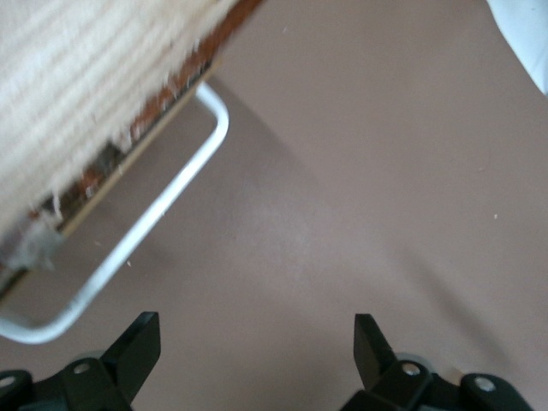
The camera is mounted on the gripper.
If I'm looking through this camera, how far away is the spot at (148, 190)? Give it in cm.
31.4
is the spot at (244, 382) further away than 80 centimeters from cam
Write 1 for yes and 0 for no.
0
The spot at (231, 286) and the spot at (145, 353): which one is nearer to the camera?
spot at (145, 353)
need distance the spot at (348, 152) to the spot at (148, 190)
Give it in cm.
22.4
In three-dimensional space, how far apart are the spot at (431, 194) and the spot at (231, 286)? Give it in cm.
28.3
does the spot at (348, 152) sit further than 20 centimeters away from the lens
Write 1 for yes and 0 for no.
1
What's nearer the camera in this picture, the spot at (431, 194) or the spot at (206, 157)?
spot at (206, 157)
